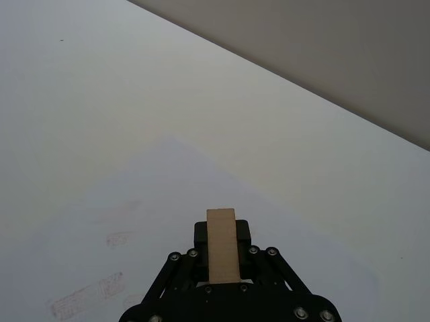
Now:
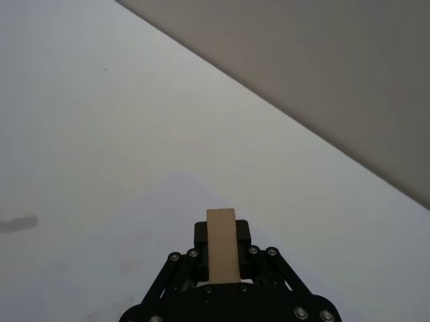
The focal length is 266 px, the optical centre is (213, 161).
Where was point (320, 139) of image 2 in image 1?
[298, 88]
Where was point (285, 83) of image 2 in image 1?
[256, 33]
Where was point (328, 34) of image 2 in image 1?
out of view
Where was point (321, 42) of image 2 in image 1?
out of view
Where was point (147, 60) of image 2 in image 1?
[106, 26]
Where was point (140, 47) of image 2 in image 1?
[97, 13]
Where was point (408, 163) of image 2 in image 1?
[390, 98]
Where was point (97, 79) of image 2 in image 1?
[51, 48]
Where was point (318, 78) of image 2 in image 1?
[289, 21]
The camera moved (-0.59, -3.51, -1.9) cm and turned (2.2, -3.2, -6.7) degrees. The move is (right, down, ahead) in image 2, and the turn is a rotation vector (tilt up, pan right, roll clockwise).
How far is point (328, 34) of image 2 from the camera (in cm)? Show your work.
Match in image 1: out of view, so can't triangulate
Estimated depth ≈ 27.8 cm
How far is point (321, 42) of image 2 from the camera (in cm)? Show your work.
Match in image 1: out of view, so can't triangulate
Estimated depth ≈ 28.8 cm
